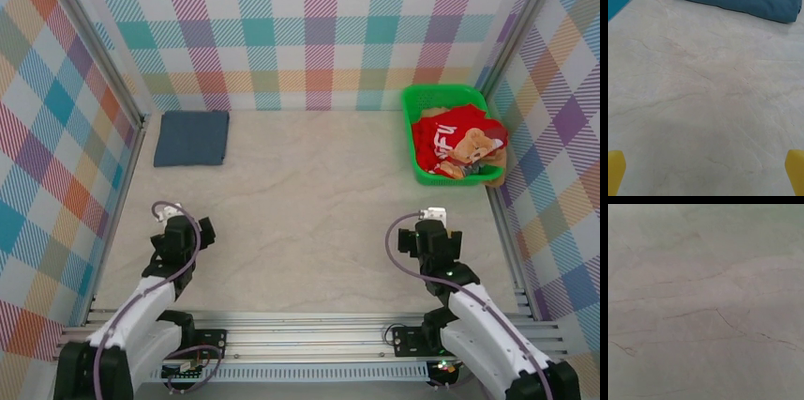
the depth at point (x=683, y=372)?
0.178 metres
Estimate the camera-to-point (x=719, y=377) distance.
0.181 metres
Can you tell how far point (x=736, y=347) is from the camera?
0.191 metres
